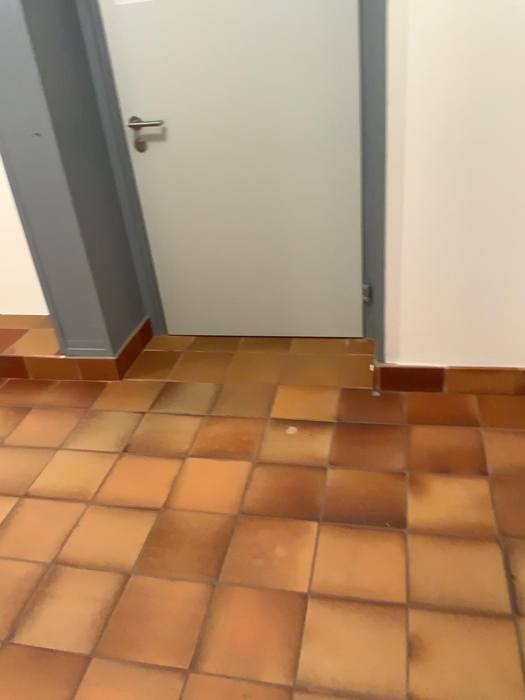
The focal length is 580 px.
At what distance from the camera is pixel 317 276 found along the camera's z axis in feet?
8.47

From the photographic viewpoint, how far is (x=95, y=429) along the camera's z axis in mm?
2266

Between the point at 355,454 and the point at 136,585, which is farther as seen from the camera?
the point at 355,454

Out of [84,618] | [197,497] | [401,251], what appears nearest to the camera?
[84,618]

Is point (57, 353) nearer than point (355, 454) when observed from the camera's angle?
No

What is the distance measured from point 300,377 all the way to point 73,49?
1548 mm

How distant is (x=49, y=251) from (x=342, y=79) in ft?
4.32

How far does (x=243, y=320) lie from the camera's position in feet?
9.08

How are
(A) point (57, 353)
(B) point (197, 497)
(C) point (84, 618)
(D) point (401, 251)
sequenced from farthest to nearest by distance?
(A) point (57, 353) > (D) point (401, 251) > (B) point (197, 497) > (C) point (84, 618)

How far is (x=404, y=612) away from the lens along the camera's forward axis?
1.46m

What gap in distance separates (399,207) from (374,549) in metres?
1.09

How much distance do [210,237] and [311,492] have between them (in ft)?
4.12

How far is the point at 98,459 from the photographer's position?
211 centimetres

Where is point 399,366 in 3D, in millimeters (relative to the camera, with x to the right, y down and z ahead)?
(540, 94, 2279)

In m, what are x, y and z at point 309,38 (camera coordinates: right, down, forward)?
(0.17, -1.11, 2.12)

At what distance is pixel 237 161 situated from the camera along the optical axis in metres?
2.39

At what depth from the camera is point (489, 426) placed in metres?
2.06

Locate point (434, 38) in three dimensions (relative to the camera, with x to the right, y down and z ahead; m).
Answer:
(0.50, -0.88, 1.70)

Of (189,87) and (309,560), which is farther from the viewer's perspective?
(189,87)

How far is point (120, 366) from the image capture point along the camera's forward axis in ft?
8.58

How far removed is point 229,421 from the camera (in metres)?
2.24

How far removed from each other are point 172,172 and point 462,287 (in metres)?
1.28

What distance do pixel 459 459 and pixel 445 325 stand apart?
50 centimetres
